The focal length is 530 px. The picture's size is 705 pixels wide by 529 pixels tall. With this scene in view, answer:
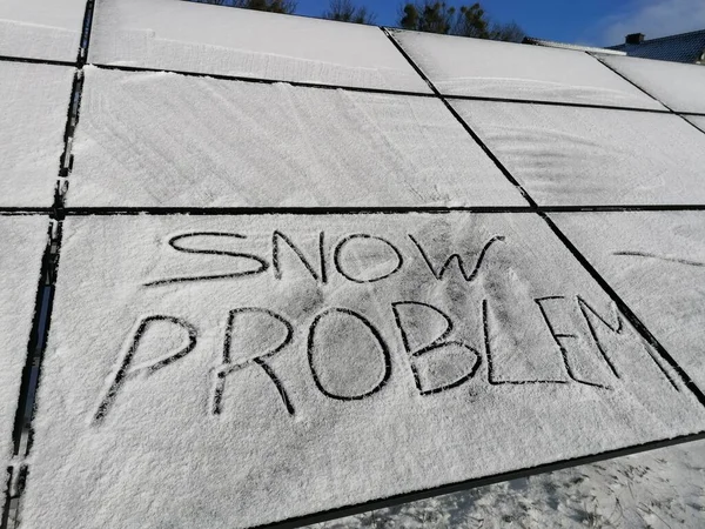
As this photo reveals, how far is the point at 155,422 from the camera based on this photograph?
0.98 meters

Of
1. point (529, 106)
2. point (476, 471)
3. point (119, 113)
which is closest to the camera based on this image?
point (476, 471)

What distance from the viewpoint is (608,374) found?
1.25 metres

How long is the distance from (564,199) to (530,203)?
167 millimetres

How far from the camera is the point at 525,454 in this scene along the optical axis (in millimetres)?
1056

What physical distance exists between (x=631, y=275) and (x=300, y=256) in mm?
1002

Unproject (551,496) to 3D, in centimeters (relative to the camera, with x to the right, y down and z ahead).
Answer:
(38, 45, 102)

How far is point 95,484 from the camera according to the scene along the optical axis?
0.87 m

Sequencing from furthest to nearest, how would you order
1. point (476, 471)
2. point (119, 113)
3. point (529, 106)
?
1. point (529, 106)
2. point (119, 113)
3. point (476, 471)

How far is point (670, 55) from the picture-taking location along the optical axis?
14.8m

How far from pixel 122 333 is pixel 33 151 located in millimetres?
763

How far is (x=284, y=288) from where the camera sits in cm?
130

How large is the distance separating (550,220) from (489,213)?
22cm

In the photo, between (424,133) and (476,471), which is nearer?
(476,471)

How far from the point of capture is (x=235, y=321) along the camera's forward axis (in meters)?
1.19

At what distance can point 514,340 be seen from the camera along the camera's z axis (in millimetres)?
1289

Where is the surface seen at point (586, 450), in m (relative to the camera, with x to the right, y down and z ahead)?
(0.48, 0.38, 1.08)

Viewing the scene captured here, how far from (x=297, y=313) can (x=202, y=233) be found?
37 cm

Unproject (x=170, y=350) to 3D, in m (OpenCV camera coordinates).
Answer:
(-0.38, 0.18, 1.10)

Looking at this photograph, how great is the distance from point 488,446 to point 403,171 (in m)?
1.05

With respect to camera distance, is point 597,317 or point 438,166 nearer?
point 597,317

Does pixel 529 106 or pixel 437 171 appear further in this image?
pixel 529 106

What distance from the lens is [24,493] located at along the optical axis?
845mm
